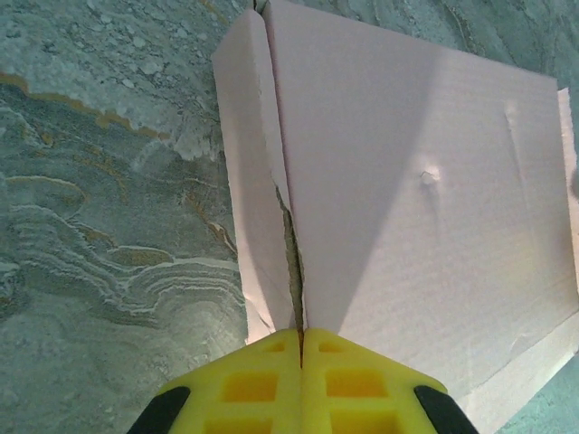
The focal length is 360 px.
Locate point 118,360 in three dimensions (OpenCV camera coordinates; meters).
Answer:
(-0.047, 0.038, 0.094)

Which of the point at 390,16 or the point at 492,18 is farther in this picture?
the point at 492,18

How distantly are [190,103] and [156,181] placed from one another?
0.028 metres

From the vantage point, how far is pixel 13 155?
84 mm

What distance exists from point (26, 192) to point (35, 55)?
0.034m

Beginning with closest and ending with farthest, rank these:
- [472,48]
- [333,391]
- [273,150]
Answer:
[333,391] → [273,150] → [472,48]

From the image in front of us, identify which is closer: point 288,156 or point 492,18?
point 288,156

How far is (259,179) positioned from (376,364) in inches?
2.30

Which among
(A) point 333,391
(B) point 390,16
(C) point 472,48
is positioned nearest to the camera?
(A) point 333,391

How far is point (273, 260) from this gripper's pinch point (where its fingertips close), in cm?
2.6

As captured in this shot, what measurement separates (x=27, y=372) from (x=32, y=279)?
0.071ft

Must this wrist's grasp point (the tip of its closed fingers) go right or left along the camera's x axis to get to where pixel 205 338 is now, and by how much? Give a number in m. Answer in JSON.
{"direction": "left", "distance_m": 0.028}

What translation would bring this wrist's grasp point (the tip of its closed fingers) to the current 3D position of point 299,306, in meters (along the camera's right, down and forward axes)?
(0.000, -0.010, 0.006)

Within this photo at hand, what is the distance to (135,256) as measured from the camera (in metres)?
0.098

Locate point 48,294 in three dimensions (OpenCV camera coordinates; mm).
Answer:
(-60, 19, 86)

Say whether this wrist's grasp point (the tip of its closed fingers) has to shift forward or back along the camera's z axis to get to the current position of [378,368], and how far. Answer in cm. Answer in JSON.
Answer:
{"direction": "back", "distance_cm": 2.3}

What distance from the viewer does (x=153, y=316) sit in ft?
0.327

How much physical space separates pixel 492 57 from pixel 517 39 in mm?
55

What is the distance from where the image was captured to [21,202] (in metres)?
0.084

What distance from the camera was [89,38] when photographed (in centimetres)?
9.5

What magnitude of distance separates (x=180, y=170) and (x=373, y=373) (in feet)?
0.254

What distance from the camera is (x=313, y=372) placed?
0.224 ft

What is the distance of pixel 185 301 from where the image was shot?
106mm

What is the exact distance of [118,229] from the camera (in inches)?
3.79

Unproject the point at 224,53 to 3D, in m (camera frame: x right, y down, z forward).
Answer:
(-0.021, -0.050, 0.109)

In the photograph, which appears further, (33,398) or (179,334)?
(179,334)

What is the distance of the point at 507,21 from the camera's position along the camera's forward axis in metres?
0.267
